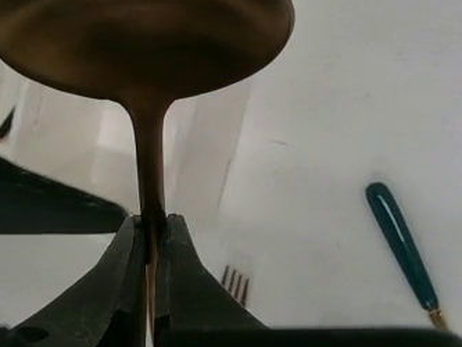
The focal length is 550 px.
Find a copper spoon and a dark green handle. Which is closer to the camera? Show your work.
Copper spoon: at (142, 21), depth ≈ 10.5 cm
Dark green handle: at (379, 197), depth ≈ 34.7 cm
Comparison: 10.5 < 34.7
Closer to the camera: copper spoon
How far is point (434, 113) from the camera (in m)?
0.34
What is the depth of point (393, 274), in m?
0.35
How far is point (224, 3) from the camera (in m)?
0.10
